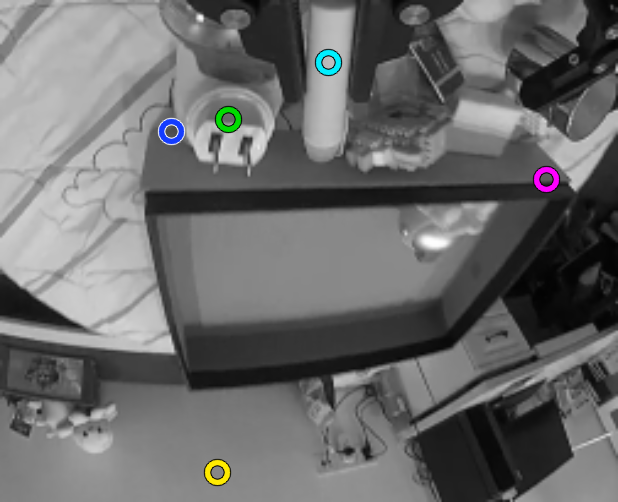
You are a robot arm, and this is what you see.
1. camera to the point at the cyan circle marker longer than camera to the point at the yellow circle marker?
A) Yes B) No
B
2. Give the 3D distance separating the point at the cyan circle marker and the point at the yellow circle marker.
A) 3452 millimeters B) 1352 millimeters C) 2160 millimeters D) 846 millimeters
B
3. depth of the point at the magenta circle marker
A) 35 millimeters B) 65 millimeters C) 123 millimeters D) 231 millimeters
D
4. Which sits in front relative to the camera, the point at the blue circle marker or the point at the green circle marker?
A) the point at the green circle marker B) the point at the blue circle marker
A
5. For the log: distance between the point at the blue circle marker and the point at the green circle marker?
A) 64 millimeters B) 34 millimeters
A
